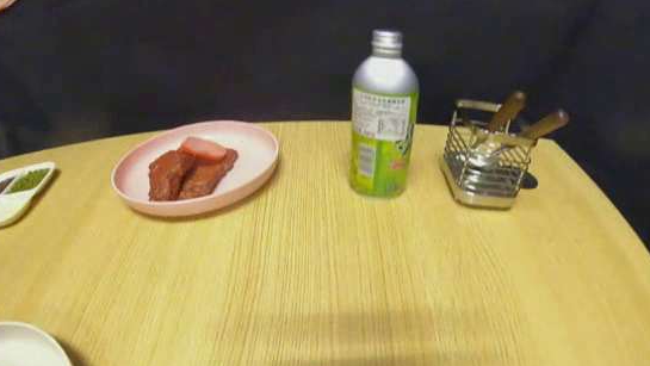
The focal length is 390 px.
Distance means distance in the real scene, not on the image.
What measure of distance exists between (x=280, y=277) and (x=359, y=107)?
189mm

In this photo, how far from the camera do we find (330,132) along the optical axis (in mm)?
535

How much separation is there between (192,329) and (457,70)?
22.31 inches

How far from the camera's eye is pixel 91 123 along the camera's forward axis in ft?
2.320

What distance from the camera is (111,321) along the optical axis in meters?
0.264

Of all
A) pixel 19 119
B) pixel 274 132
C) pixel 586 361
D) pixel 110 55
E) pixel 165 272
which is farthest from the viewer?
pixel 19 119

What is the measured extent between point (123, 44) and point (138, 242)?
466 mm

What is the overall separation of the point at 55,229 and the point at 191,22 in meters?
0.420

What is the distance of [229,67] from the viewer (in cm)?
61.5

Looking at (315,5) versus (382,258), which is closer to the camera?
(382,258)

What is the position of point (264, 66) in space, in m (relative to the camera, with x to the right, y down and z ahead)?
(-0.090, -0.224, 0.610)

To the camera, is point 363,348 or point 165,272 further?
point 165,272

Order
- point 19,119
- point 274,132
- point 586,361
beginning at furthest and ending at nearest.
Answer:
1. point 19,119
2. point 274,132
3. point 586,361

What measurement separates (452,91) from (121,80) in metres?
0.569

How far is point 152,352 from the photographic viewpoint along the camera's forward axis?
0.784 ft

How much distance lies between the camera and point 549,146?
0.521 metres

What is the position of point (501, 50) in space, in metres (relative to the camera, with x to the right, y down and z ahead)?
(0.281, -0.266, 0.557)

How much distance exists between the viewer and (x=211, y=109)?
2.182 feet

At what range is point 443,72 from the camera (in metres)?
0.592

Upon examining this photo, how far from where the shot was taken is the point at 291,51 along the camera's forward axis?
1.942ft

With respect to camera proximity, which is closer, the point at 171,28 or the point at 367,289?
the point at 367,289

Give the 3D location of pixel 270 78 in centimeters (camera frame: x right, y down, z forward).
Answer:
(-8.3, -20.3, 62.2)

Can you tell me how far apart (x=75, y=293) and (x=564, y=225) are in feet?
1.650
